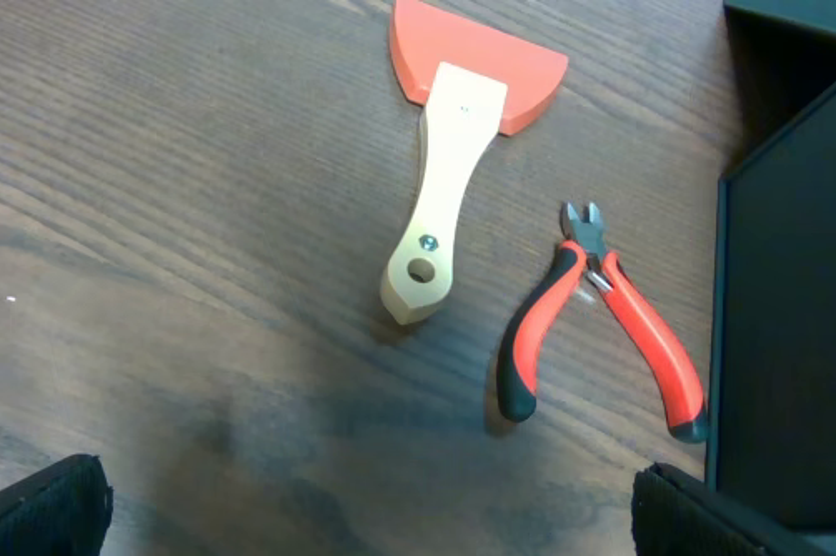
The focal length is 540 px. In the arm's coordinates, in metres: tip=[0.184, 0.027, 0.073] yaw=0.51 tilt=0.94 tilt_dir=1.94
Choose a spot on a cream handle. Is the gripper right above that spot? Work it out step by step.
Cream handle: pixel (467, 97)
Where the gripper would land: (320, 530)
Error right in the picture ~ 0.054 m
Error up in the picture ~ 0.179 m
Picture right, in the arm's axes = (cos(yaw), sin(yaw)) = (cos(0.51), sin(0.51)) = (0.873, 0.488)
Picture up, in the arm's axes = (-sin(yaw), cos(yaw)) = (-0.488, 0.873)
Move = error right * picture right + error up * picture up = 0.054 * (0.873, 0.488) + 0.179 * (-0.488, 0.873) = (-0.040, 0.183) m
New position = tip + move = (0.184, 0.027) + (-0.040, 0.183) = (0.144, 0.210) m
Length of the move = sqrt((-0.040)**2 + 0.183**2) = 0.187 m
Lined up (within 0.02 m)? 0.187 >= 0.02, so no
